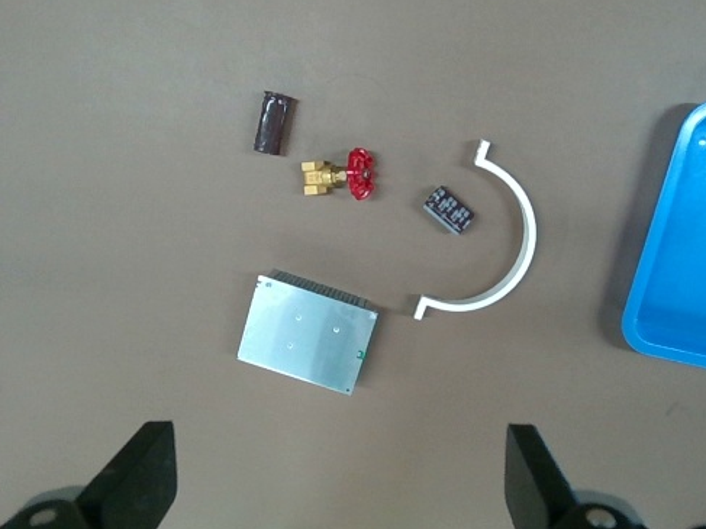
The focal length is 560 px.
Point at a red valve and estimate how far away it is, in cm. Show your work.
Location: (360, 171)
Endpoints: (359, 148), (361, 199)
Span in pixels = √((361 - 359)² + (199 - 148)²) = 51 px
True span ≈ 5.0 cm
Distance = focal length · true span / span in pixels = 560 · 5.0 / 51 = 54.9 cm
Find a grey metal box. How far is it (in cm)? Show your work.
Location: (308, 331)
Endpoints: (250, 312), (366, 349)
Span in pixels = √((366 - 250)² + (349 - 312)²) = 122 px
True span ≈ 12.8 cm
Distance = focal length · true span / span in pixels = 560 · 12.8 / 122 = 58.8 cm
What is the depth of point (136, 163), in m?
0.609
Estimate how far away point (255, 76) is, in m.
0.584
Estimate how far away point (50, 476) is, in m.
0.688
